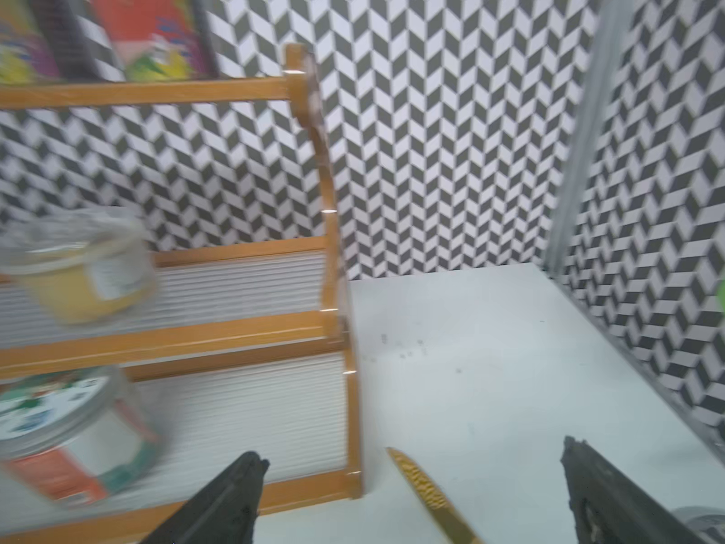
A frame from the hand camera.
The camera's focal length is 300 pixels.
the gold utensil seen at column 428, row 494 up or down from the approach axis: down
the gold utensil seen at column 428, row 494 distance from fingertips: 230 mm
